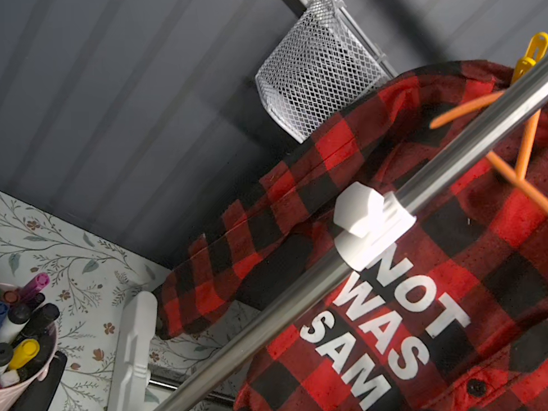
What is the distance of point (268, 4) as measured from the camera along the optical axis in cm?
44.2

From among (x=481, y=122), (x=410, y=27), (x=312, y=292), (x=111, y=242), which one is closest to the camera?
(x=481, y=122)

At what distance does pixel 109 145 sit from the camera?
516mm

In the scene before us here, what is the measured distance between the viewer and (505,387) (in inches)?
11.43

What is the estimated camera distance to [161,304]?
528 mm

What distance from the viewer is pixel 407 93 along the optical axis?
36.1cm

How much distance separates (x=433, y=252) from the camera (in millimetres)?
323

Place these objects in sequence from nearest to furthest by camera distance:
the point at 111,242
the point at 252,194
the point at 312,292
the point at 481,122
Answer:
the point at 481,122 < the point at 312,292 < the point at 252,194 < the point at 111,242

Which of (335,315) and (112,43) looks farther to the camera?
(112,43)

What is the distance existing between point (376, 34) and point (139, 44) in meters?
0.291

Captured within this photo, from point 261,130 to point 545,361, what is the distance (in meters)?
0.397

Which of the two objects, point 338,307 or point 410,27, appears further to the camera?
point 410,27

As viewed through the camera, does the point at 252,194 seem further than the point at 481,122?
Yes

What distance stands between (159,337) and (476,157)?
18.58 inches

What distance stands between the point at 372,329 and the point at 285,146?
11.26 inches

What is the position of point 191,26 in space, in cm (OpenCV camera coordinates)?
(-9.6, -19.6, 44.5)

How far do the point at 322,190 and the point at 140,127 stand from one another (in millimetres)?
266

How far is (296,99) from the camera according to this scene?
1.277ft

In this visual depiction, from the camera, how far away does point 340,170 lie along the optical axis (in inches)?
15.60

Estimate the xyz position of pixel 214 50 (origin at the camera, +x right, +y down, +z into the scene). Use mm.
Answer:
(-72, -177, 464)

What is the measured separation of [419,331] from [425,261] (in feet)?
0.221

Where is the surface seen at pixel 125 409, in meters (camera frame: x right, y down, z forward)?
(-0.168, 0.216, 0.418)

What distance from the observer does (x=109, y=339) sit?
0.497m
